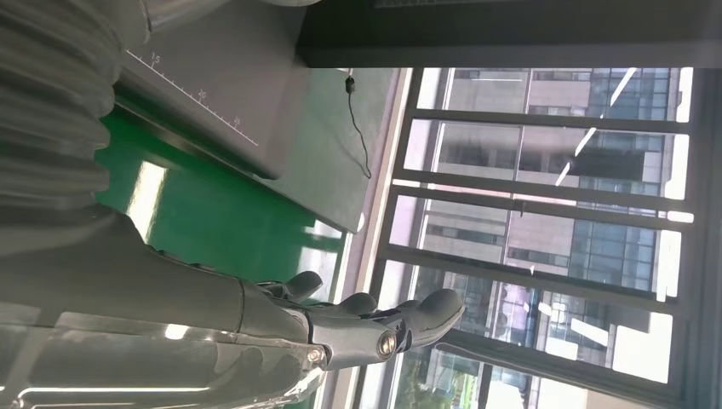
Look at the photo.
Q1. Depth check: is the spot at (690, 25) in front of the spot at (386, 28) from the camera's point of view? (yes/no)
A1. yes

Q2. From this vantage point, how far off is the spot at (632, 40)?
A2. 12.0 inches

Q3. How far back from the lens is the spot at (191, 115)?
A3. 12.2 inches

